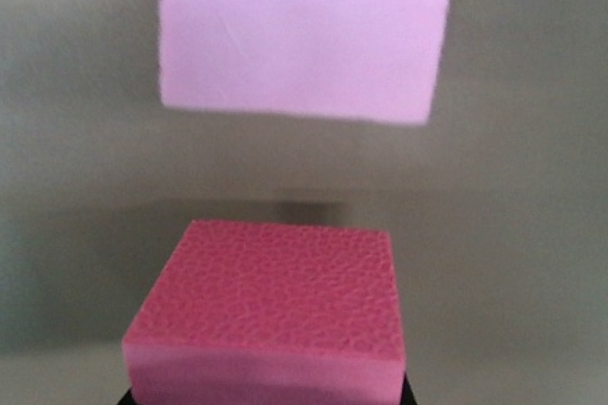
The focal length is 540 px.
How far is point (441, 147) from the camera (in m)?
0.20
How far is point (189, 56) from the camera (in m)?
0.17
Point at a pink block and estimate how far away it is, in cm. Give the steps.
Location: (265, 339)
Opposite edges: (129, 372), (404, 372)
Size in the image = 404 - 129 = 275 px
True size ~ 5.9 cm
Depth = focal length * true size / size in the image = 540 * 5.9 / 275 = 11.6 cm
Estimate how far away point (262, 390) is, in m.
0.12
